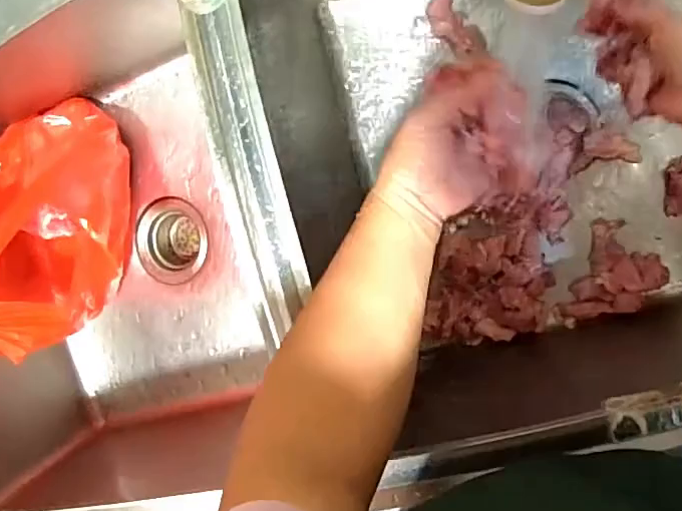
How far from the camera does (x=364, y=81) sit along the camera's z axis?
695 mm

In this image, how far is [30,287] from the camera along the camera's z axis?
2.604 feet

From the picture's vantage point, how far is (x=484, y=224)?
0.677 metres

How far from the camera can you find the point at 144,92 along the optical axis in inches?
30.26

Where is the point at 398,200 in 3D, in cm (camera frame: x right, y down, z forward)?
(3.9, -3.7, 41.7)

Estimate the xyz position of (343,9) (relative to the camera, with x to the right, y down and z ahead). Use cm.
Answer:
(-0.6, -29.0, 68.7)

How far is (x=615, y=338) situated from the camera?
0.645m

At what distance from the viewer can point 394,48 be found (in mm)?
685

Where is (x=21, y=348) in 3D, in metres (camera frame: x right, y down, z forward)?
(-0.315, 0.080, 0.539)

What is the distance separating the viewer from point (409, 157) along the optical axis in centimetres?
41.0

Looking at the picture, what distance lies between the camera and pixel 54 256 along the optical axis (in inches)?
32.37

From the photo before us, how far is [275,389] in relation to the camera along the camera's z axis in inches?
13.67
